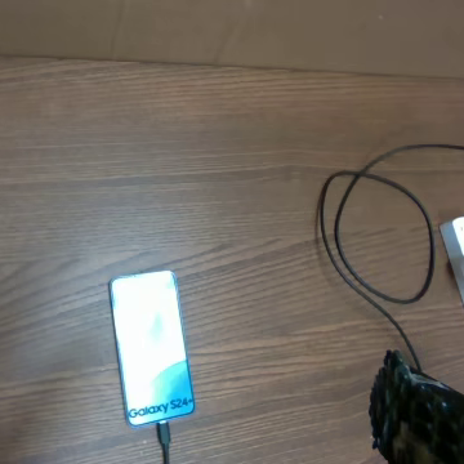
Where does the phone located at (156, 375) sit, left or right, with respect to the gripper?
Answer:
left
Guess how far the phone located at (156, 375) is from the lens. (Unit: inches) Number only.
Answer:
18.0
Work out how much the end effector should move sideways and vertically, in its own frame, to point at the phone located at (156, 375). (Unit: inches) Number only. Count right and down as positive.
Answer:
-1.1, 10.6
